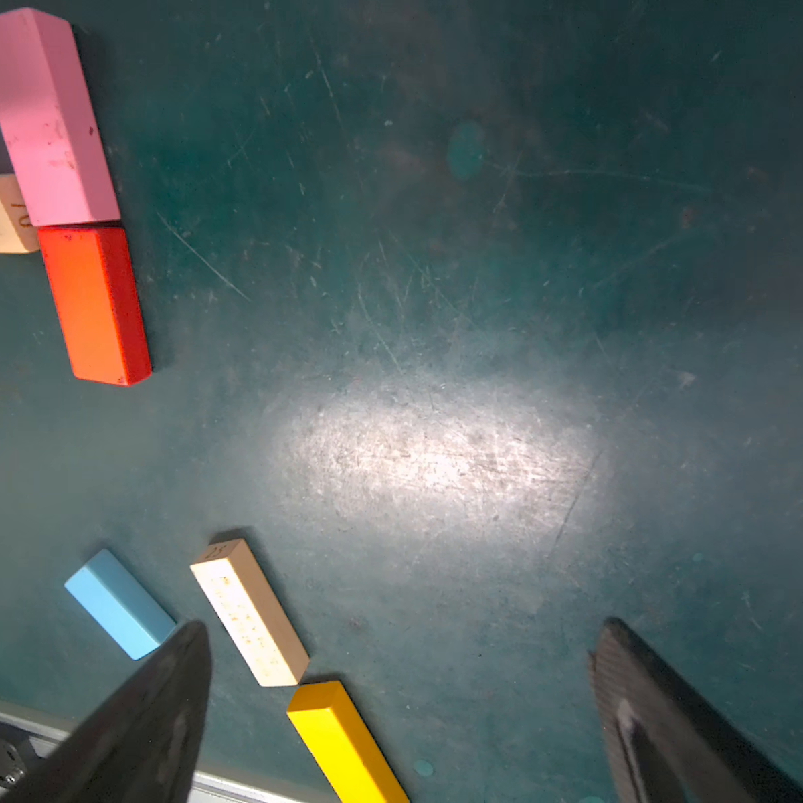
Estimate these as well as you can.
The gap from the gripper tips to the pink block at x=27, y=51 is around 205 mm.
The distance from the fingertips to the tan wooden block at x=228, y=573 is 144 mm.
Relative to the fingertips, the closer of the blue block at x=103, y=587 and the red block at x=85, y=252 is the red block.
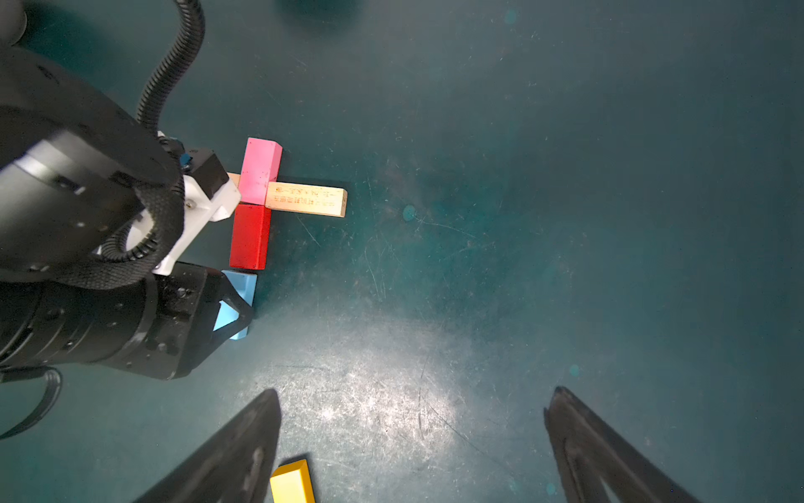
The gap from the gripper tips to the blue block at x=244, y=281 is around 242 mm.
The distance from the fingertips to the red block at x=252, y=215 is 253 mm.
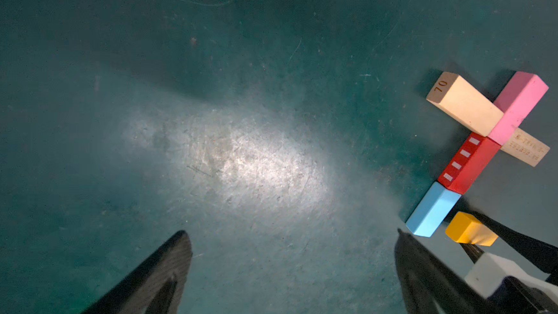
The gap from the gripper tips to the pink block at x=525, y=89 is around 229 mm.
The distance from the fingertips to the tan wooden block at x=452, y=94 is 160 mm.
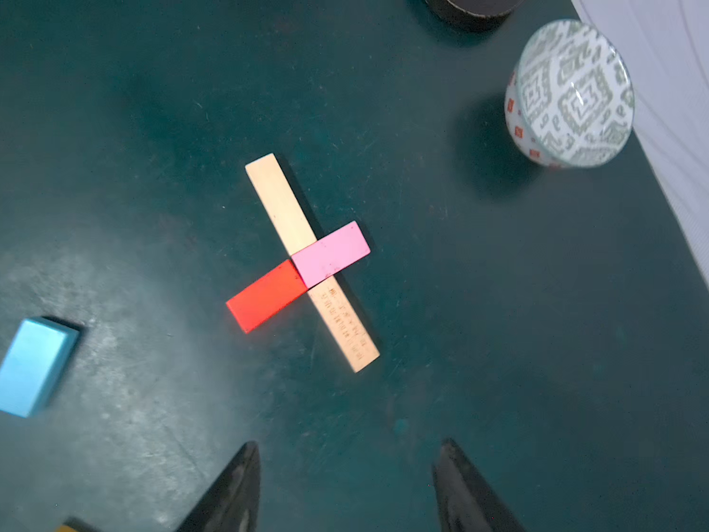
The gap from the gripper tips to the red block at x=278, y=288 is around 179 mm.
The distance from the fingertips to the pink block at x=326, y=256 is 188 mm.
